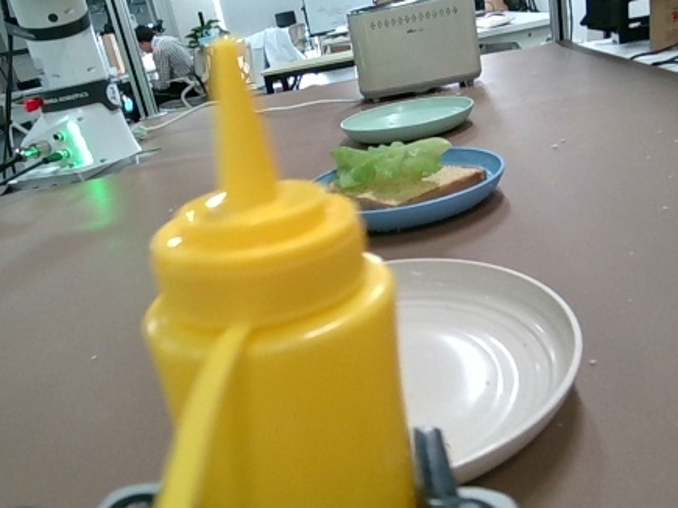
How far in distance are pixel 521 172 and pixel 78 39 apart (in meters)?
0.796

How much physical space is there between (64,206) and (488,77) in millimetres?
846

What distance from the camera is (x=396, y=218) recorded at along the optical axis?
19.40 inches

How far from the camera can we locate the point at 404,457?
0.114m

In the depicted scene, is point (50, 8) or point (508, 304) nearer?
point (508, 304)

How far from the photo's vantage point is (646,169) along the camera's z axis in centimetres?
54.2

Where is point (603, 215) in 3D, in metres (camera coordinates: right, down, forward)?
(0.207, -0.030, 0.462)

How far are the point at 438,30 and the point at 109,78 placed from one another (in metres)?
0.614

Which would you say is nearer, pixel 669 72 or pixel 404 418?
pixel 404 418

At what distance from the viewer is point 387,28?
1138 millimetres

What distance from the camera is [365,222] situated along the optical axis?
0.501 meters

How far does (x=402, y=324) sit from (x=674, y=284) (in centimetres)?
16.3

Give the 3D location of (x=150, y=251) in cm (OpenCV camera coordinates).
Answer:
(-18.3, -0.2, 59.4)

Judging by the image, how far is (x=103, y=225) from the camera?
0.715 m

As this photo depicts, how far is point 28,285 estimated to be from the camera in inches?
22.39

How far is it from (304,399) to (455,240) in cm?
39.3

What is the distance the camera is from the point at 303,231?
9.2 cm

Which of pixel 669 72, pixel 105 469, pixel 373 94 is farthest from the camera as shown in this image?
pixel 373 94

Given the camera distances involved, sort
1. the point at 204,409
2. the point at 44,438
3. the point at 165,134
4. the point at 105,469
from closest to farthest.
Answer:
the point at 204,409
the point at 105,469
the point at 44,438
the point at 165,134

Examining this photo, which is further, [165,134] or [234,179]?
[165,134]

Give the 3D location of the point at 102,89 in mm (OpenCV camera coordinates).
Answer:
(-411, -286, 1054)

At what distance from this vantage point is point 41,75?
3.374 ft

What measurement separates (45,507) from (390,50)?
1037 millimetres
